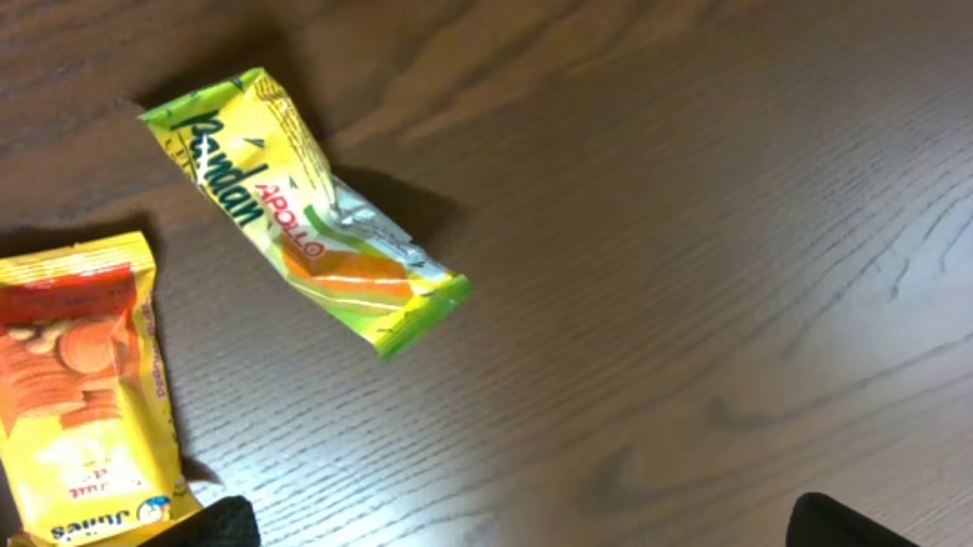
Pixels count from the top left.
Determine whether the packet at <231, 133> is narrower than 5 cm. True or false?
True.

Actual length of the packet at <231, 133>, please.
About 11.5 cm.

